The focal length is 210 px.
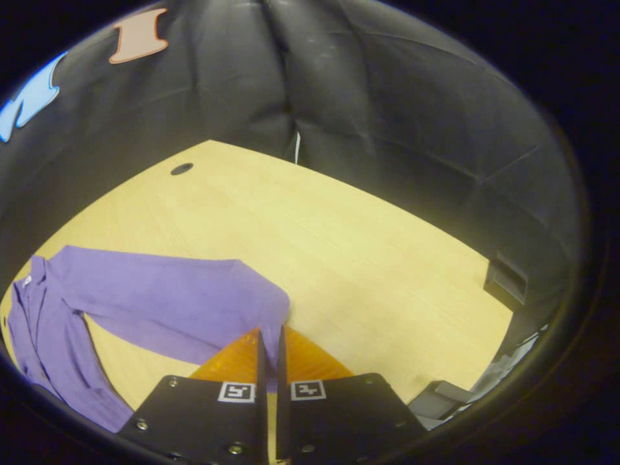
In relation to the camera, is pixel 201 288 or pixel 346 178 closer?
pixel 201 288

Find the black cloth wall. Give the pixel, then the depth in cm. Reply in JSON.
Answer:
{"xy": [372, 116], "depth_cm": 40.2}

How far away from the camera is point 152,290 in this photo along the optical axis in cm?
16.2

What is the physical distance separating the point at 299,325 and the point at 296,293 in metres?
0.033

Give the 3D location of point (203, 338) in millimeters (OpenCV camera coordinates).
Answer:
(-84, 102, 135)

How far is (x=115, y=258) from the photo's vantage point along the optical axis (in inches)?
7.31

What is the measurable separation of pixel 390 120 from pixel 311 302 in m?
0.464

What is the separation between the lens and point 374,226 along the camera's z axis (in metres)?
0.235

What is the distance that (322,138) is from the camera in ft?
1.647

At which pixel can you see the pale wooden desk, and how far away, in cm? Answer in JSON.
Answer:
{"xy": [347, 239], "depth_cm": 22.0}

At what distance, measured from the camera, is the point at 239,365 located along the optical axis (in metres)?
0.080

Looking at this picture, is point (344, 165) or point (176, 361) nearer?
point (176, 361)

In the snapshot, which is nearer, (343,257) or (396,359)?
(396,359)

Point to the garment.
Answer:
[43,336]

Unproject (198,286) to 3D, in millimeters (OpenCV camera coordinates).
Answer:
(-105, 60, 172)

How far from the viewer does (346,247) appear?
213mm

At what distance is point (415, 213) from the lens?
1.656 feet

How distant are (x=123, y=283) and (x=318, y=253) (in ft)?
0.756

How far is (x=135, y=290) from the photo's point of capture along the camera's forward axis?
6.23 inches

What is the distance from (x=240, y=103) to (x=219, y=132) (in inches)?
4.62
